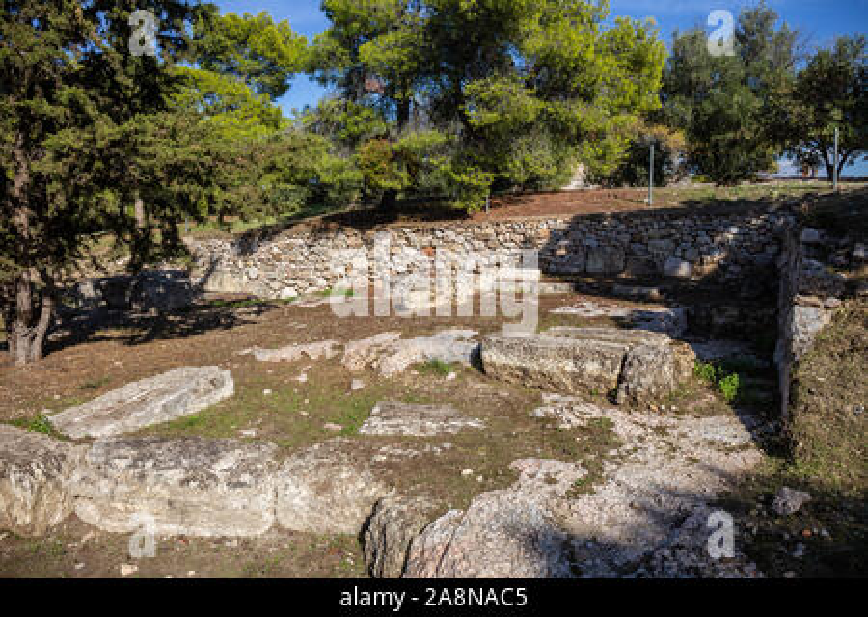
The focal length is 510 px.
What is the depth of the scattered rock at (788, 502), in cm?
339.3
